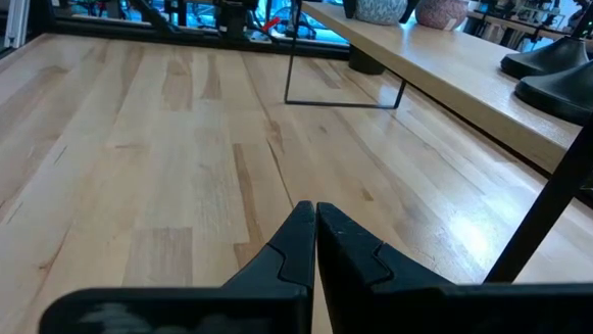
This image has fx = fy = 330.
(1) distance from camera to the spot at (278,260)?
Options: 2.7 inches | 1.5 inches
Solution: 2.7 inches
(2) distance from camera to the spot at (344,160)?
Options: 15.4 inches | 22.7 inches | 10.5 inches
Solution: 15.4 inches
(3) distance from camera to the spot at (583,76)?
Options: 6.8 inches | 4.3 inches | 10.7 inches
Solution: 6.8 inches
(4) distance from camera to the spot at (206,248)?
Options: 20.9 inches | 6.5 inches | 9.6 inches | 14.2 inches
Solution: 9.6 inches
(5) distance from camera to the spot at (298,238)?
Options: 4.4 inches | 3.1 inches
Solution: 3.1 inches
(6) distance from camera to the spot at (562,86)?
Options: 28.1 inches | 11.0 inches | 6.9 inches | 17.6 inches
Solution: 6.9 inches
